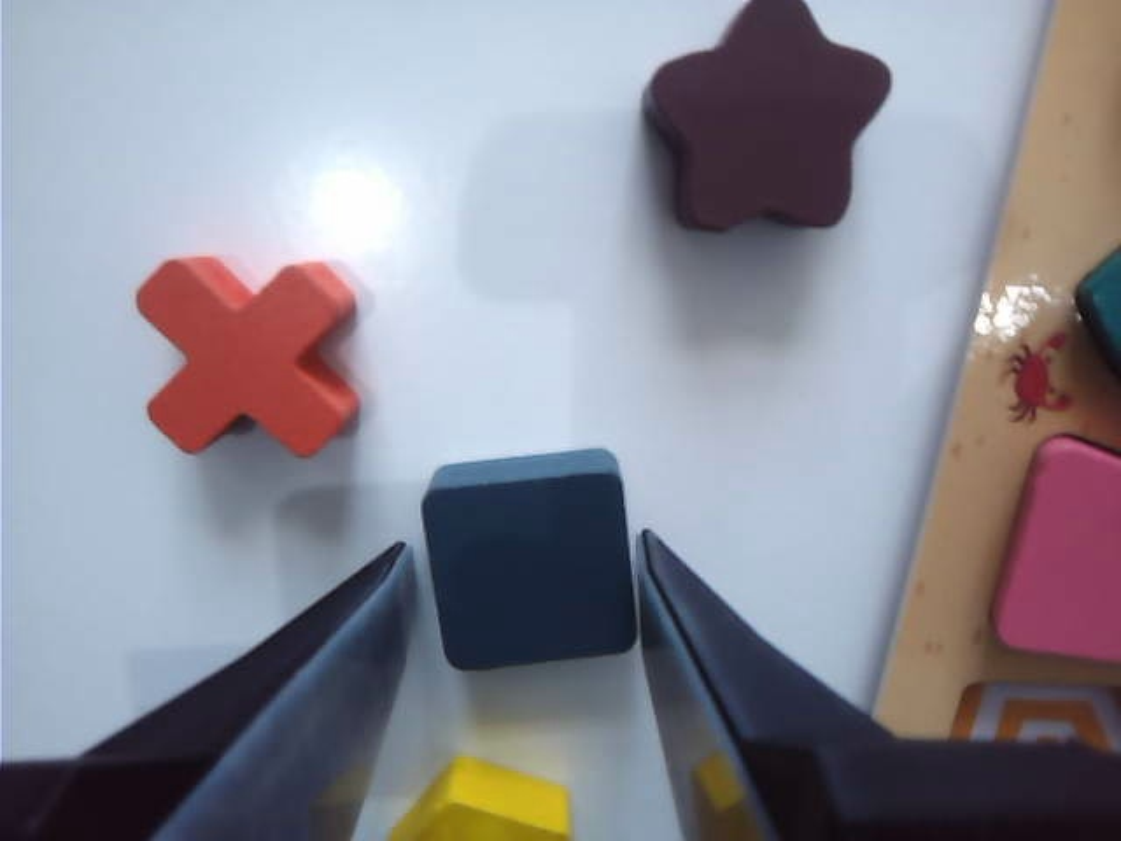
teleop here, will the cube near (528, 533) fit between the pads at 1 cm open? (yes/no)
no
Distance of the star cutout near (761, 114) relative to the puzzle board near (1060, 228)? Answer in cm. Number only.
4.7
Distance, the cross cutout near (254, 367) to the cube near (528, 533)? Answer in cm. Number only.
4.6
